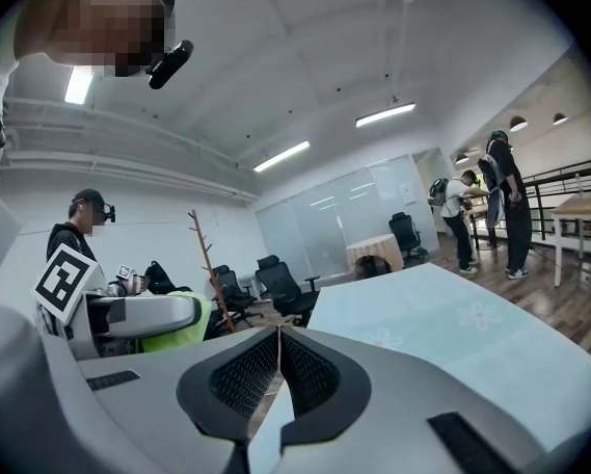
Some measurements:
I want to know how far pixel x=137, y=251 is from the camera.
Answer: 155 centimetres
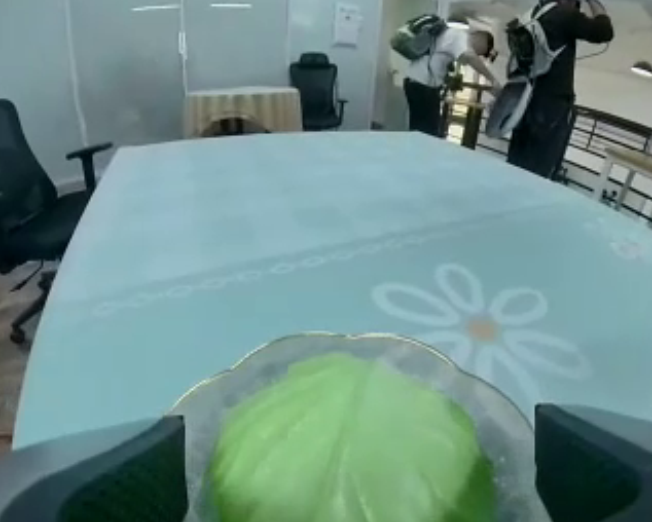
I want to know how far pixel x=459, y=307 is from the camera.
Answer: 22 centimetres
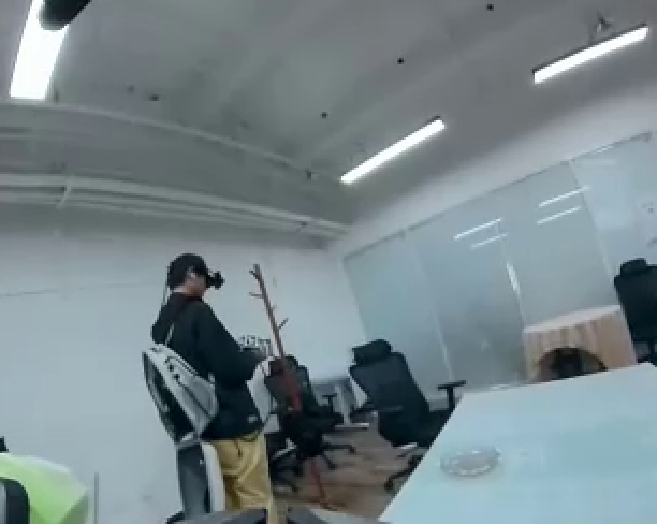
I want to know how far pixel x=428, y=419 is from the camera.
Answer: 205 centimetres
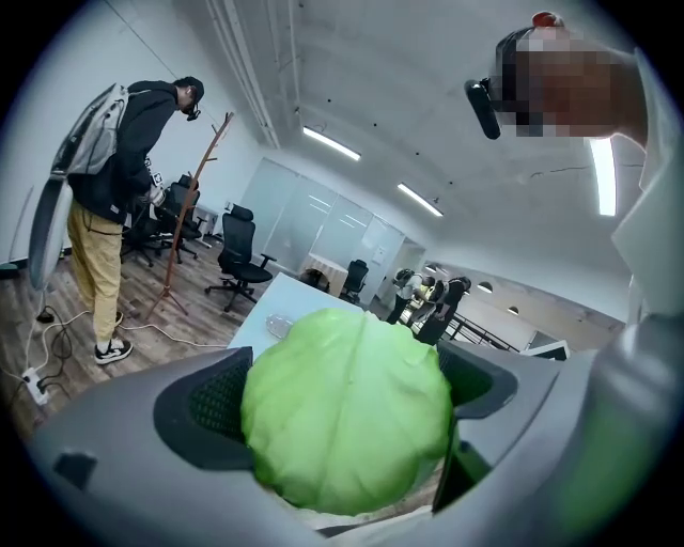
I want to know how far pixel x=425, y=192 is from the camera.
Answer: 376 centimetres
